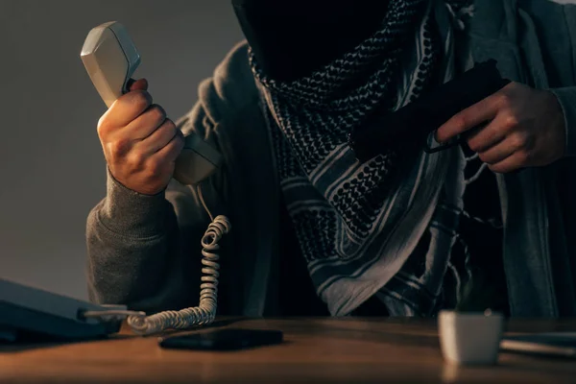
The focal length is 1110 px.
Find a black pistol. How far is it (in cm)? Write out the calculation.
Location: (427, 113)
Endpoints: (354, 152), (498, 73)
Size in pixels = √((498 − 354)² + (152 − 73)²) = 164 px
True size ≈ 22.7 cm
Depth = focal length × true size / size in pixels = 1110 × 22.7 / 164 = 153.6 cm
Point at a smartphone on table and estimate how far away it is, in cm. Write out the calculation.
Location: (223, 340)
Endpoints: (158, 343), (282, 336)
Size in pixels = √((282 − 158)² + (343 − 336)²) = 124 px
True size ≈ 12.9 cm
Depth = focal length × true size / size in pixels = 1110 × 12.9 / 124 = 115.5 cm
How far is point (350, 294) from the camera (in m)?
1.775
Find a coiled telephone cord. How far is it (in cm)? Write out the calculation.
Location: (205, 289)
Endpoints: (146, 333), (230, 226)
Size in pixels = √((230 − 146)² + (333 − 226)²) = 136 px
True size ≈ 18.0 cm
Depth = focal length × true size / size in pixels = 1110 × 18.0 / 136 = 146.9 cm
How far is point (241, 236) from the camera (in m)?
1.876
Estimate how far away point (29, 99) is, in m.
2.278
